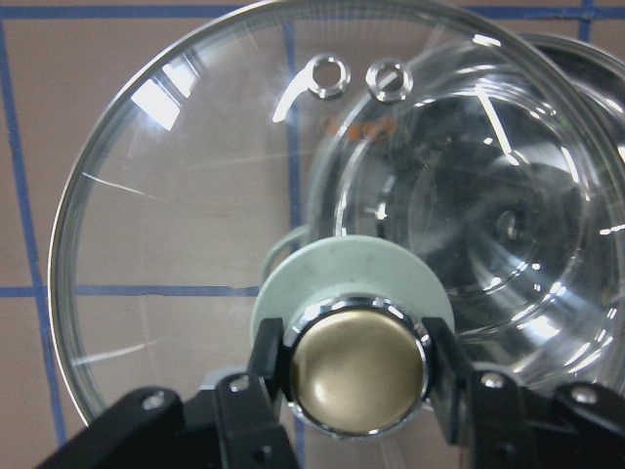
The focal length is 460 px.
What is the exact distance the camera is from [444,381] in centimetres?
12.7

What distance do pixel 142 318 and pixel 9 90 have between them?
22.2 cm

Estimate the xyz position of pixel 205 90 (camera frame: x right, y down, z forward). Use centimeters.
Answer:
(-4.9, -6.0, 19.3)

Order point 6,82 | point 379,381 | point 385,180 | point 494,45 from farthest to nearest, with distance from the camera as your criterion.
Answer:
point 6,82, point 385,180, point 494,45, point 379,381

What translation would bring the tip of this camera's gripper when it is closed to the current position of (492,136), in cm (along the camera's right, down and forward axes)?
(6.6, -8.2, 4.8)

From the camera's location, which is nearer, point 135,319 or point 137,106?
point 137,106

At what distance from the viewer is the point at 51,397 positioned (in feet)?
1.452

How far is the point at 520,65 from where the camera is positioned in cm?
18.2

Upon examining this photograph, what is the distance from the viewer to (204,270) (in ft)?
1.358

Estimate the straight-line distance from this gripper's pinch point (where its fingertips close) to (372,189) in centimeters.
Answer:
8.0

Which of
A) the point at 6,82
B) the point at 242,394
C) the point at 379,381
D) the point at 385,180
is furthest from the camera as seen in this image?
the point at 6,82

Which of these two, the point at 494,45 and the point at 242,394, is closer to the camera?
the point at 242,394

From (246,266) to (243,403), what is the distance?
1.022 ft

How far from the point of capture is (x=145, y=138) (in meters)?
0.197

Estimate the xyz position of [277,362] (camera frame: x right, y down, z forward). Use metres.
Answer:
(-0.012, 0.038, 0.133)

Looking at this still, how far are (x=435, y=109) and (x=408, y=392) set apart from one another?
12.6 centimetres

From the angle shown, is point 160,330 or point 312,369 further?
point 160,330

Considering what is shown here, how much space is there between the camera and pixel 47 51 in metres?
0.374

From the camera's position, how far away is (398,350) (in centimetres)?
12.8

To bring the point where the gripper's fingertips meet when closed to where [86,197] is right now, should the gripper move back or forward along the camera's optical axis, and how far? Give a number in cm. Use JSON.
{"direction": "forward", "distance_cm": 2.2}

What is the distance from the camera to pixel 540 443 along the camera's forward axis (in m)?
0.080

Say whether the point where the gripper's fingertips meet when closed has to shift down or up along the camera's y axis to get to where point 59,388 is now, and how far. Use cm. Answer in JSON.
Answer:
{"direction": "down", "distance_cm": 11.2}

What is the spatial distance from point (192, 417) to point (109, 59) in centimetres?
36.0

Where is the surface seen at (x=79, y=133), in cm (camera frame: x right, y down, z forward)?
(-20.5, -8.5, 38.9)

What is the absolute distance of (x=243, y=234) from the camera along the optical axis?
1.362 feet

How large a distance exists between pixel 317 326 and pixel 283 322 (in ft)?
0.074
